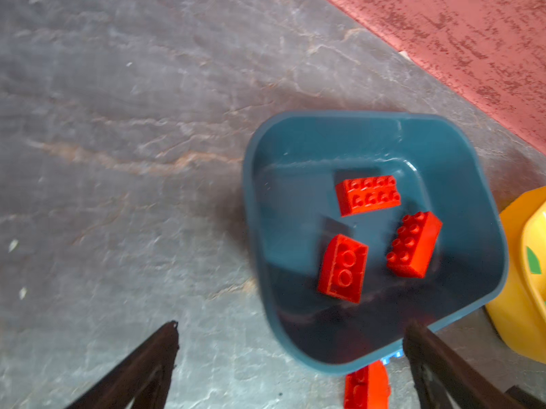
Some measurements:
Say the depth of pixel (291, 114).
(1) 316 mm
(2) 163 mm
(2) 163 mm
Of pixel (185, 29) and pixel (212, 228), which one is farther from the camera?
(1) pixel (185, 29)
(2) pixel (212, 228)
(1) pixel (185, 29)
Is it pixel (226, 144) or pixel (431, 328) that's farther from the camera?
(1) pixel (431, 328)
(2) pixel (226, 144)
(2) pixel (226, 144)
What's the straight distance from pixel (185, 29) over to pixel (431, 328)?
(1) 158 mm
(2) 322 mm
(2) 322 mm
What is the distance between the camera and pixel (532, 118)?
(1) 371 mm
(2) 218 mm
(1) 371 mm
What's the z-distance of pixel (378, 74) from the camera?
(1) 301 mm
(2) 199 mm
(1) 301 mm
